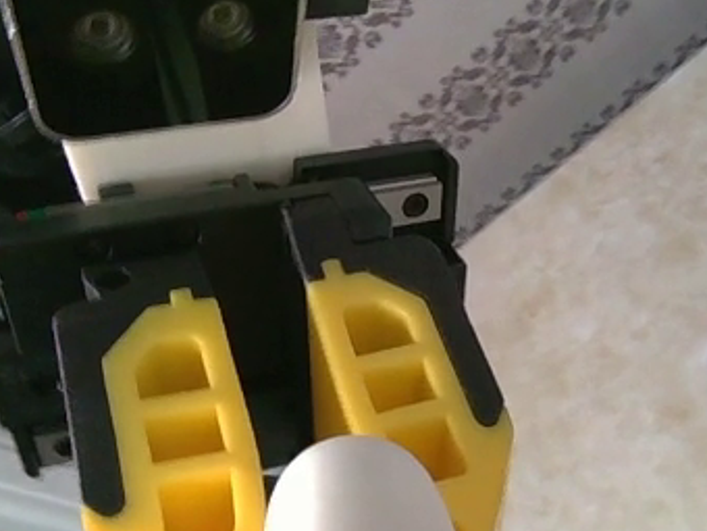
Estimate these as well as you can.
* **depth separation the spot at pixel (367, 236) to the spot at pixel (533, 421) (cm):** 42.2
